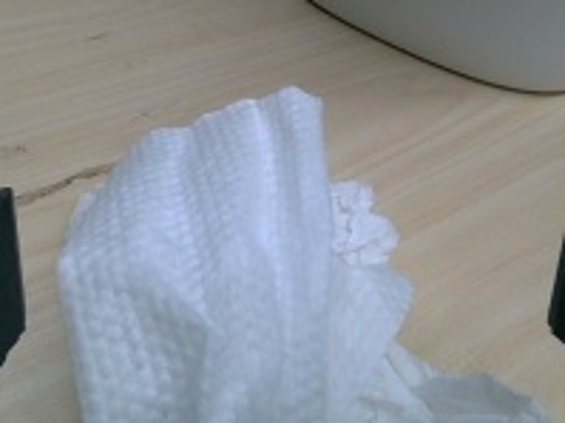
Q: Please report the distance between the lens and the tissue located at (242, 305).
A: Somewhere near 13.2 cm.
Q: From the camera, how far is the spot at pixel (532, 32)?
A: About 25.6 cm from the camera.
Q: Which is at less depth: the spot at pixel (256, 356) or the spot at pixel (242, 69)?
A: The nearer one is the spot at pixel (256, 356).
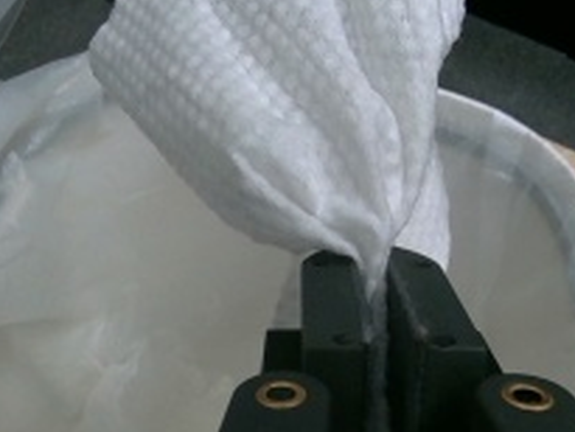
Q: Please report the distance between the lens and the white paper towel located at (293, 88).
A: Somewhere near 12.0 cm.
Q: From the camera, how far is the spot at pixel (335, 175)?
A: About 11.7 cm from the camera.
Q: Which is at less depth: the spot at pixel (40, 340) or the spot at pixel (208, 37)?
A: The nearer one is the spot at pixel (208, 37).
